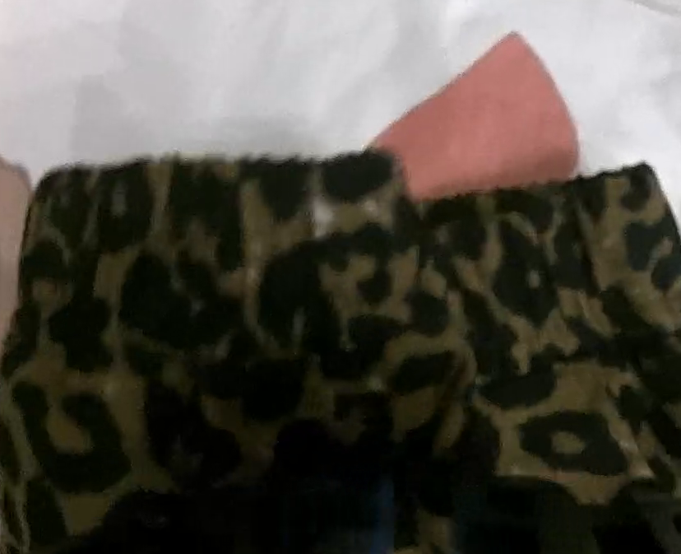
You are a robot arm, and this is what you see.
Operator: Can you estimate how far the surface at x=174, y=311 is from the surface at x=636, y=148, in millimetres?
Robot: about 140 millimetres
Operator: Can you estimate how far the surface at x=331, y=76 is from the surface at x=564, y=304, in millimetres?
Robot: about 92 millimetres
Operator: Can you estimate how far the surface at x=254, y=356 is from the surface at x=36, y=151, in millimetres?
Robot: about 105 millimetres
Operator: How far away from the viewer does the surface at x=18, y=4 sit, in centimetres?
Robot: about 19.0 centimetres
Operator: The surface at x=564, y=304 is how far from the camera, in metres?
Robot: about 0.158 metres
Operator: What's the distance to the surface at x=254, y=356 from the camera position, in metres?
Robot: about 0.148 metres
